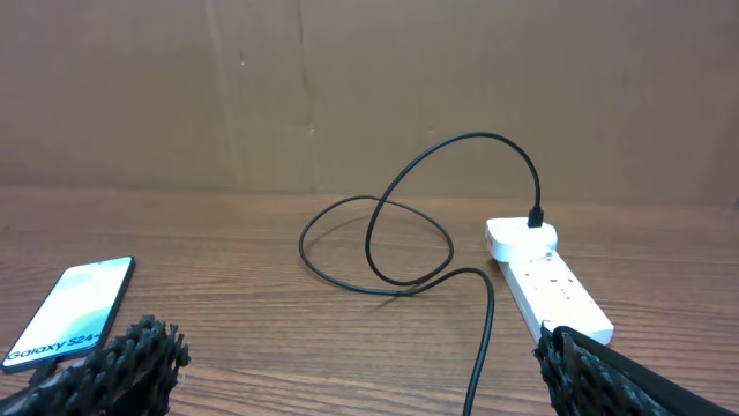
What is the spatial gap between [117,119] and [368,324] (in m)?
0.597

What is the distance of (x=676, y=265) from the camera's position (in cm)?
43.0

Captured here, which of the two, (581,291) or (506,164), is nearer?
(581,291)

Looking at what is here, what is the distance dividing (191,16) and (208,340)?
1.573 feet

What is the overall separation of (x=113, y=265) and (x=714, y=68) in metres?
0.806

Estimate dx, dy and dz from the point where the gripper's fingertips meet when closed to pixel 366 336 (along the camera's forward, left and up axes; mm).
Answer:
(251, -1, -86)

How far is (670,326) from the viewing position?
34.5 centimetres

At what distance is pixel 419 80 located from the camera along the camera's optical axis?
1.813ft

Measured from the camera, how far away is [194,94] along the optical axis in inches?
24.19

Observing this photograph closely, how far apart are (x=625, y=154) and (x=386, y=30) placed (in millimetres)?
397

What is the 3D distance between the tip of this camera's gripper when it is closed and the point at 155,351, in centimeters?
4.8

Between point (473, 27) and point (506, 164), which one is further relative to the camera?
point (506, 164)

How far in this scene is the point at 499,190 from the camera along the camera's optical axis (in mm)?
605

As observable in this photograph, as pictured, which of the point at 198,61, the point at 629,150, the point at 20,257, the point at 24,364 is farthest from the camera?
the point at 198,61

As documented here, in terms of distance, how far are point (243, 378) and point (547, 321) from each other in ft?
0.868

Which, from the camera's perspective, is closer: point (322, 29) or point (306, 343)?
point (306, 343)

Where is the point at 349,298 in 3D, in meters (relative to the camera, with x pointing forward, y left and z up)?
(0.397, 0.018, -0.098)

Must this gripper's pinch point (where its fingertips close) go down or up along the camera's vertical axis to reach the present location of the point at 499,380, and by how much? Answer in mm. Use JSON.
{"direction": "down", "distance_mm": 105}

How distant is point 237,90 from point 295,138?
0.117 m

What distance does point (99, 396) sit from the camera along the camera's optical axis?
6.6 centimetres

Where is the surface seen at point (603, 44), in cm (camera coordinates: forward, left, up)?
(49.8, -31.8, 21.7)

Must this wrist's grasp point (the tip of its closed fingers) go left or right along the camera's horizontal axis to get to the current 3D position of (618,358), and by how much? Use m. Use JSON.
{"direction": "right", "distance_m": 0.051}

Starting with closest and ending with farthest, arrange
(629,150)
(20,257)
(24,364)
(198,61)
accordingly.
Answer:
(24,364) < (20,257) < (629,150) < (198,61)

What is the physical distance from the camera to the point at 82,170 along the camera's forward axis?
2.348 feet

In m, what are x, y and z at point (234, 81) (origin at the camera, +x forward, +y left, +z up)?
(0.596, 0.209, 0.199)

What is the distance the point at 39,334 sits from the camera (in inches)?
13.80

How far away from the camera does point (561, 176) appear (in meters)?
0.582
